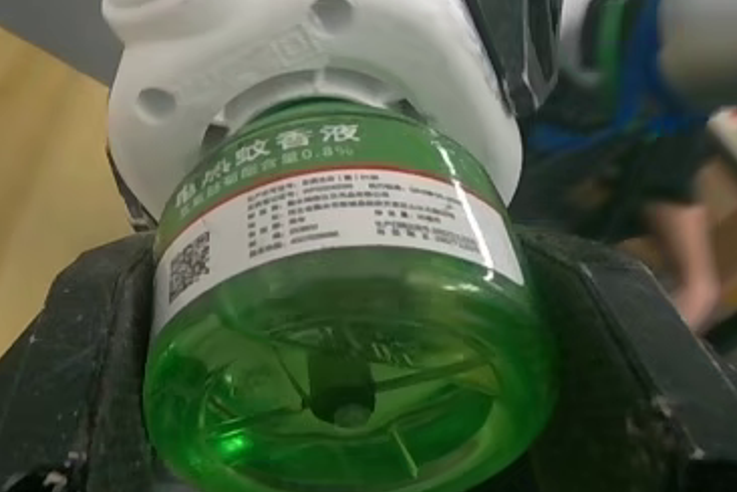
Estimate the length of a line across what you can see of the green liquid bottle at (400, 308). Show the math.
Real size ≈ 3.5 cm
Edges: (156, 308), (534, 308)
Apparent size = 534 - 156 = 378 px
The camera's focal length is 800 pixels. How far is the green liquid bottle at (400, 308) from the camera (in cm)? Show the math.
Distance = focal length × real size / apparent size = 800 × 3.5 / 378 = 7.4 cm
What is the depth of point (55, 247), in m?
0.452
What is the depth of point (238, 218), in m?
0.076
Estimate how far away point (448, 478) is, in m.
0.085
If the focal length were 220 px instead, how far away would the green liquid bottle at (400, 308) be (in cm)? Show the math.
Distance = focal length × real size / apparent size = 220 × 3.5 / 378 = 2.0 cm
